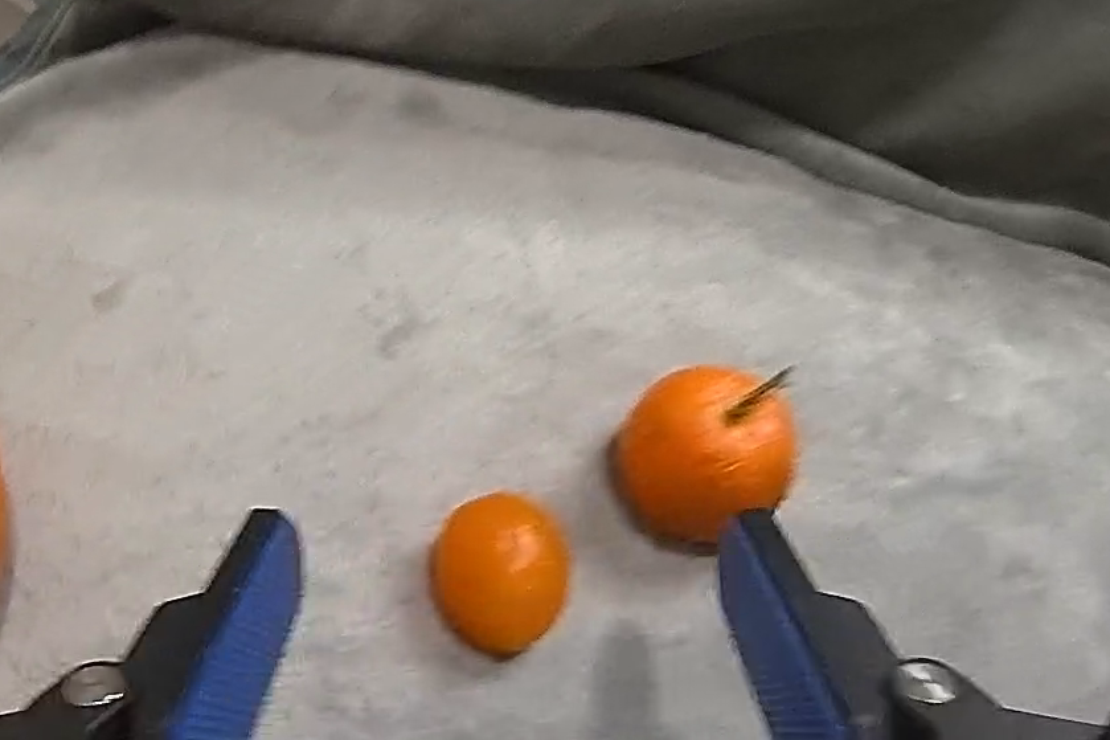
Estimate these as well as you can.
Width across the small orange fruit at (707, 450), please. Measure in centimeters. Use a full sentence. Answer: A gripper closing on the small orange fruit at (707, 450) needs an opening of about 3.8 centimeters.
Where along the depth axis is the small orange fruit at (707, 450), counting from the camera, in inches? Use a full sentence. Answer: Relative to the camera, the small orange fruit at (707, 450) sits at a depth of 6.0 inches.
